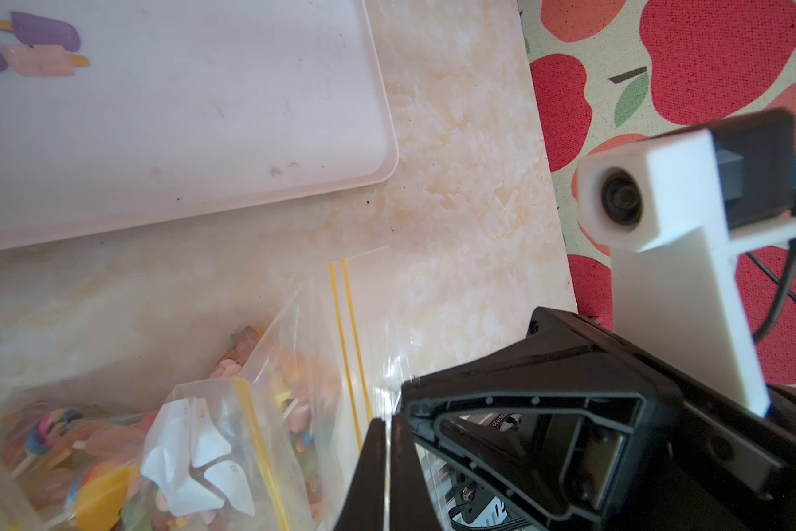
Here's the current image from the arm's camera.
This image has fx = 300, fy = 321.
Hand frame: the white tray at (223, 106)'s up/down offset from the tool axis? 0.084m up
From the jaws, how far left or right is the white tray at (223, 106)? 0.121m to the left
The white tray at (223, 106) is how far from the camera? 0.229m
